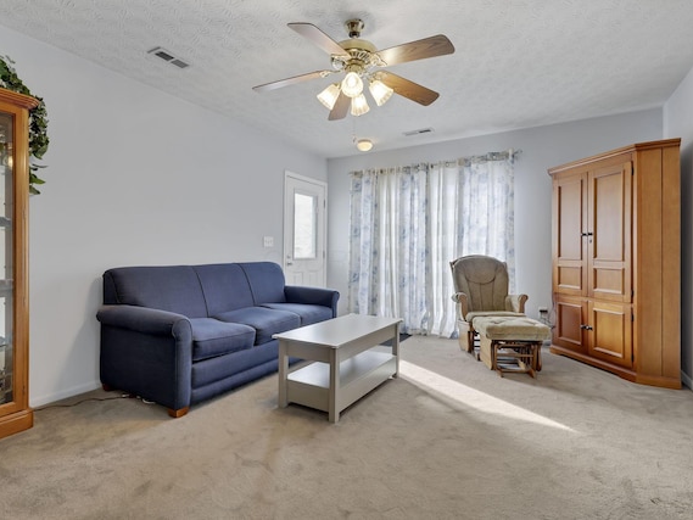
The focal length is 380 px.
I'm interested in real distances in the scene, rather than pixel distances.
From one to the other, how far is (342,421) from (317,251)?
359 centimetres

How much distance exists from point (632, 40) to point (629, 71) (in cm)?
56

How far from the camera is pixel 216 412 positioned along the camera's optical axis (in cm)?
258

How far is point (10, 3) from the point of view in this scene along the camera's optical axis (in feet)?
7.31

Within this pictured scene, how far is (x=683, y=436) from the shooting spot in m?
2.33

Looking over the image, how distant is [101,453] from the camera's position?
2.02 meters

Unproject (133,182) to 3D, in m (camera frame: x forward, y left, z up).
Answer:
(3.24, 1.86, 0.68)

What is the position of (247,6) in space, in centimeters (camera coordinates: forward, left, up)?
(228, 60, 155)

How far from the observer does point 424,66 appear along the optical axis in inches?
120

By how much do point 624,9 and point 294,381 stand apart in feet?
10.5

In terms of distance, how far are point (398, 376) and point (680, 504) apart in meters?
1.94

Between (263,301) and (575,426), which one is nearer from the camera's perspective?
(575,426)

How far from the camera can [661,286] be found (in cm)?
322

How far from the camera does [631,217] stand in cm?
335

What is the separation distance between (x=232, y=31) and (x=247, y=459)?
2.69 metres

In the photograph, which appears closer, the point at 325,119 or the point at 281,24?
the point at 281,24

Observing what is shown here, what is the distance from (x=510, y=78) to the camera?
129 inches

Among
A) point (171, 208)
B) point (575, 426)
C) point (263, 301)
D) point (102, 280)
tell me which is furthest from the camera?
point (263, 301)

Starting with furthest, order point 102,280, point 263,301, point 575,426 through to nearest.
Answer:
point 263,301 → point 102,280 → point 575,426

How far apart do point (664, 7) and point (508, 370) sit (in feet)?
9.29

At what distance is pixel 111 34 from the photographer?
8.39 ft

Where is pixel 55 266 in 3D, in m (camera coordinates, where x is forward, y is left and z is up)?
(2.72, 2.15, -0.04)

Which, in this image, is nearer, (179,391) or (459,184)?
(179,391)
